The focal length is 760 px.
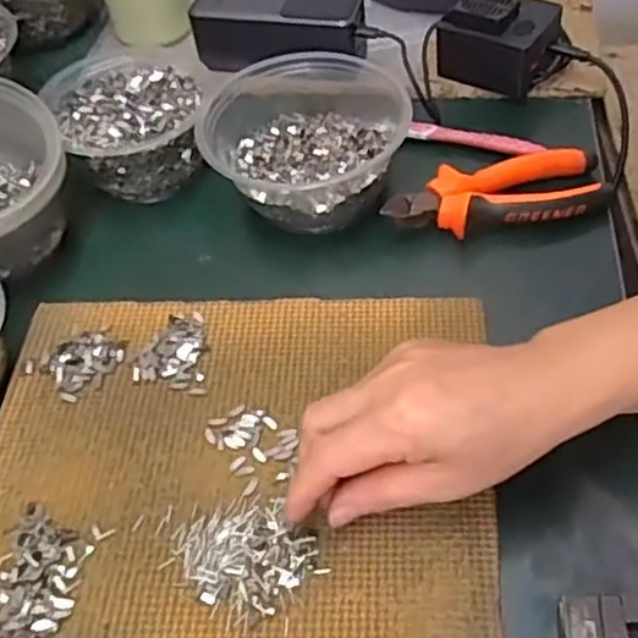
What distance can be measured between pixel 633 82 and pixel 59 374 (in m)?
0.482

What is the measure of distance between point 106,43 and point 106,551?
45.5cm

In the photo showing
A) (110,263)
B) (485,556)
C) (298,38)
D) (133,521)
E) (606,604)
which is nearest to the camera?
(606,604)

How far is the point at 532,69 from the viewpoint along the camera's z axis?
0.555 meters

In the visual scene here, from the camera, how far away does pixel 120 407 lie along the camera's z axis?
436 millimetres

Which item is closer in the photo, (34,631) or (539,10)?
(34,631)

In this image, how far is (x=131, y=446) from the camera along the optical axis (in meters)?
0.420

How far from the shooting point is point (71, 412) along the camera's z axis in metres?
0.437

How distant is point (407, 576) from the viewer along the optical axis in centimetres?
35.4

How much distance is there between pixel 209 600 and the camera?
14.19 inches

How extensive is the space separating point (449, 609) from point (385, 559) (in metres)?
0.038

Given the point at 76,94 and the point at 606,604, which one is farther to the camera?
the point at 76,94

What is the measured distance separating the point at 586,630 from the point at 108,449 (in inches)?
10.09

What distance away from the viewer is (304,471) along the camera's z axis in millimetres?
349

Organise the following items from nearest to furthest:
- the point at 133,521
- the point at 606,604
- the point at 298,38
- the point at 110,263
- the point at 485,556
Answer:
the point at 606,604, the point at 485,556, the point at 133,521, the point at 110,263, the point at 298,38

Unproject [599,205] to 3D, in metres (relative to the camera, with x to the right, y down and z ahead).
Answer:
(0.183, -0.073, 0.475)

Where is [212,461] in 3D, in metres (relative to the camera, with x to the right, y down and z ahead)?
(-0.054, 0.074, 0.408)

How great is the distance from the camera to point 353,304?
45.7 centimetres

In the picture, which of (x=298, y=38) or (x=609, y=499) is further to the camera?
(x=298, y=38)

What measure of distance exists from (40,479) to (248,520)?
113 mm

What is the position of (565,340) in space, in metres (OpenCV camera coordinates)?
(0.116, 0.010, 0.345)

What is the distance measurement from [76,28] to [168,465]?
43.2 centimetres

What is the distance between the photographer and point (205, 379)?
43.8cm
